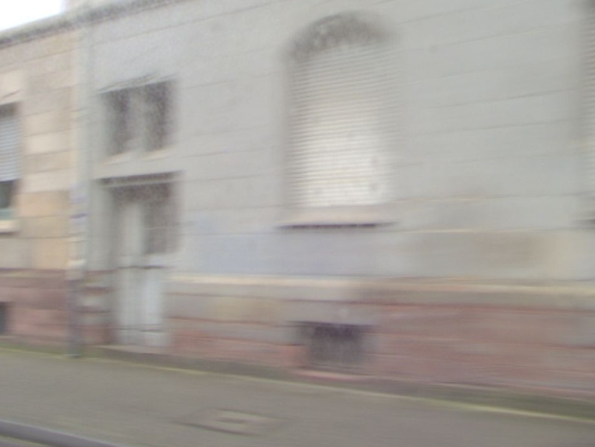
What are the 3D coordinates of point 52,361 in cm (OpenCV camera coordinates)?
(-336, 182, 932)

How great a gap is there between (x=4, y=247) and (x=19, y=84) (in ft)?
8.04

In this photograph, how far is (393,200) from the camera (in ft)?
23.0

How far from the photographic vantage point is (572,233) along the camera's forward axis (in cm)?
601

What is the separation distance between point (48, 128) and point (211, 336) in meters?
4.28

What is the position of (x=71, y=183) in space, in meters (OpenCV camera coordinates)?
(-3.25, -0.55, 9.87)

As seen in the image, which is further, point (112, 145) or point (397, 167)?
point (112, 145)

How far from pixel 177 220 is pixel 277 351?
7.29ft

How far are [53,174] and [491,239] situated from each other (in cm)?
666

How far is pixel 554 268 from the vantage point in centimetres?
608

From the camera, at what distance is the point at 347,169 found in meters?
7.56

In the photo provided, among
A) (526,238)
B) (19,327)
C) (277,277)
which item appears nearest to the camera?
(526,238)

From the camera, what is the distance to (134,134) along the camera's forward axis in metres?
9.58

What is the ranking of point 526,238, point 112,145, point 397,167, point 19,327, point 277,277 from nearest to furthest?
point 526,238 → point 397,167 → point 277,277 → point 112,145 → point 19,327

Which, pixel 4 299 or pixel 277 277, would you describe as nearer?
pixel 277 277

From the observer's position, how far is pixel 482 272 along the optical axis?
6.45 metres

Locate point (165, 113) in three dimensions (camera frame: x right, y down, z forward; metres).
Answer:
(-1.81, -1.45, 9.41)

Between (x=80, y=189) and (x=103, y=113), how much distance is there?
1083 mm

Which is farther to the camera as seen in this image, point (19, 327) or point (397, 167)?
point (19, 327)

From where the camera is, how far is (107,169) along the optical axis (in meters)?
9.45

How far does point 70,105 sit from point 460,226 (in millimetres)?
6184

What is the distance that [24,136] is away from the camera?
10521 mm

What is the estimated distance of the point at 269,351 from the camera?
7.75m
